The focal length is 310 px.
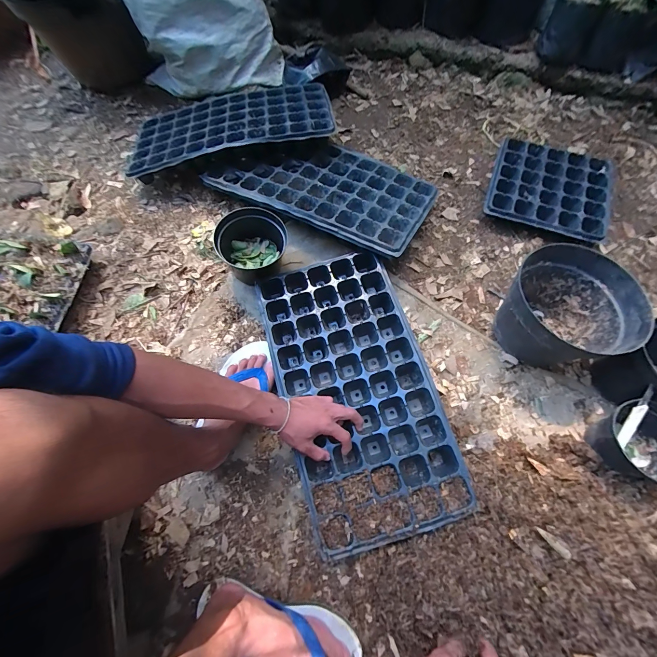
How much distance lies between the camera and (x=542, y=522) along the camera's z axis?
48.3 centimetres

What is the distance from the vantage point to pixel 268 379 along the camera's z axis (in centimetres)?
61.8

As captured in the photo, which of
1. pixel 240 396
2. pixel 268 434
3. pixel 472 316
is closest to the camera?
pixel 240 396

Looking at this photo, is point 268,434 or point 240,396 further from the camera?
point 268,434

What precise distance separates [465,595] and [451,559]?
0.151ft

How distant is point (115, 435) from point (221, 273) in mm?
527

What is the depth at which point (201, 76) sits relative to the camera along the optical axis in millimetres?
925

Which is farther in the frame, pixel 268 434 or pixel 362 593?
pixel 268 434

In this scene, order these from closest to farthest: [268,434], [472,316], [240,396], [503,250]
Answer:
1. [240,396]
2. [268,434]
3. [472,316]
4. [503,250]

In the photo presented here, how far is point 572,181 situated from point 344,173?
1.886 ft

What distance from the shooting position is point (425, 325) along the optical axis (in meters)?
0.69

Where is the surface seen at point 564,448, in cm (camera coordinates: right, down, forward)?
(42.9, 21.9, 57.1)

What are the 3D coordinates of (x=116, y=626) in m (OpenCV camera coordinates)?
(-0.300, 0.423, 0.444)

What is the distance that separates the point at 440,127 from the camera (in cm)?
91.9

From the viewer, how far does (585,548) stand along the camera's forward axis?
456mm

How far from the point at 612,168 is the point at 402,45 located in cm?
69.6

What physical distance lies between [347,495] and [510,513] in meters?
0.26

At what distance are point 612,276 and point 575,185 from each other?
34.5cm

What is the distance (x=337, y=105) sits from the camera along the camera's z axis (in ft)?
3.14

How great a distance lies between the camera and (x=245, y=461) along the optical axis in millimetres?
610

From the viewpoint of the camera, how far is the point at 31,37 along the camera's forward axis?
1147 mm

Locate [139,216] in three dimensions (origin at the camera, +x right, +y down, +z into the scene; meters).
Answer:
(-0.491, -0.290, 0.815)
